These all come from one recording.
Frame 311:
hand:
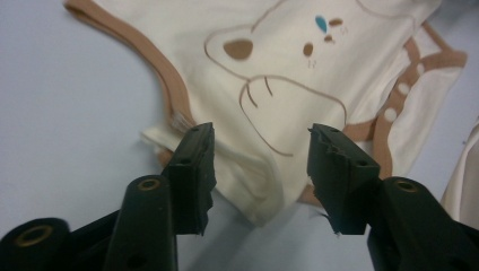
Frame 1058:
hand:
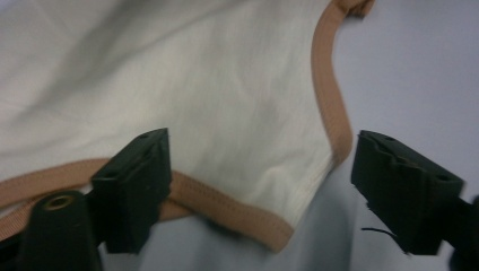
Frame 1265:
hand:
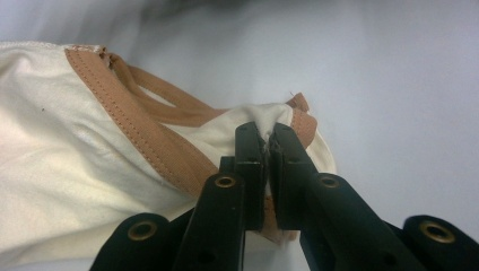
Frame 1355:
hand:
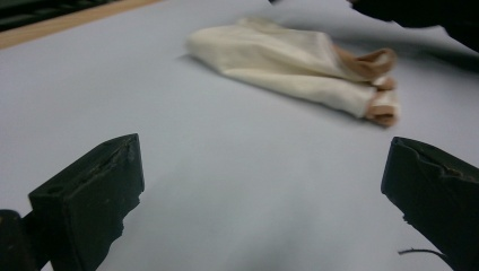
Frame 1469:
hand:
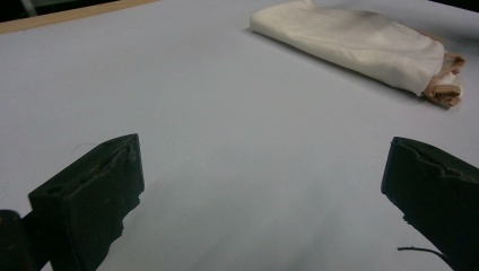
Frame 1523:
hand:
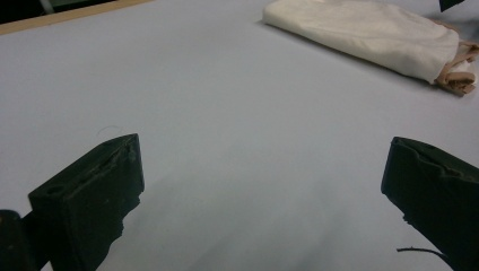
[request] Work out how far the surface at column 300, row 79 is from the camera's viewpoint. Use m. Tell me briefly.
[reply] 0.234 m from the camera.
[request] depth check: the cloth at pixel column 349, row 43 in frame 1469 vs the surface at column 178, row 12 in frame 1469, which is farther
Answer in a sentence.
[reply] The surface at column 178, row 12 in frame 1469 is the farther one.
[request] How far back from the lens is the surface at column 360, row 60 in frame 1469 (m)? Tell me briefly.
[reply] About 0.251 m.
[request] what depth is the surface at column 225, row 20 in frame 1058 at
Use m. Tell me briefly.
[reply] Looks like 0.162 m.
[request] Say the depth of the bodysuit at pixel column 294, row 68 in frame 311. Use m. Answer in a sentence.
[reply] Its depth is about 0.176 m.
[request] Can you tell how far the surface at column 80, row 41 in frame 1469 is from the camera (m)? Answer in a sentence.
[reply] The surface at column 80, row 41 in frame 1469 sits about 0.278 m away.
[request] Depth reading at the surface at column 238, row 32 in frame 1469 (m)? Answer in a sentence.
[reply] It's roughly 0.313 m from the lens.
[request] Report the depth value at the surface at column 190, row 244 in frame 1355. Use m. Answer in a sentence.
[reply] I'd estimate 0.148 m.
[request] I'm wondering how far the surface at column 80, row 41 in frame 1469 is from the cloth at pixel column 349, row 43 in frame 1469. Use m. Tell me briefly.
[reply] roughly 0.305 m
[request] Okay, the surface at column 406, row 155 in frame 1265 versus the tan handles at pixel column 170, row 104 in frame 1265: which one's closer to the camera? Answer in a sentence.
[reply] I'd say the surface at column 406, row 155 in frame 1265.
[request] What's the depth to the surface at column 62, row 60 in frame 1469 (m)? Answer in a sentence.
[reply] That's 0.247 m.
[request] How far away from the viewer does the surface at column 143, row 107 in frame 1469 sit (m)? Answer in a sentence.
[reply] It's roughly 0.203 m from the lens.
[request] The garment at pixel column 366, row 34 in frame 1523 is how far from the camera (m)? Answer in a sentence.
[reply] It's roughly 0.274 m from the lens.
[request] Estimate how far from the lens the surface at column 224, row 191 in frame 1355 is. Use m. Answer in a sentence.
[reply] It's about 0.174 m away.
